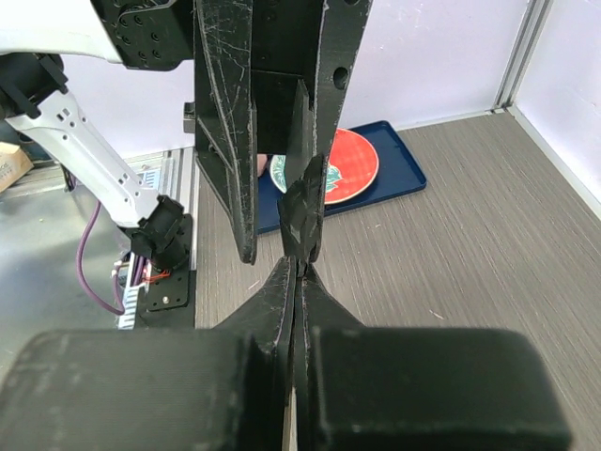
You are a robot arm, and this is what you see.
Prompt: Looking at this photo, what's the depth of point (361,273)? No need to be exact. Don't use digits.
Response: sixty-one centimetres

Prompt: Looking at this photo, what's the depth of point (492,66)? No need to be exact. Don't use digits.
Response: eighty centimetres

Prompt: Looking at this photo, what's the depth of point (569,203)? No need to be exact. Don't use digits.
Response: sixty-five centimetres

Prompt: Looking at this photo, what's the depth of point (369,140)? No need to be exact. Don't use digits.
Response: eighty-one centimetres

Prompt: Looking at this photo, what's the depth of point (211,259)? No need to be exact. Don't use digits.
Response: sixty-six centimetres

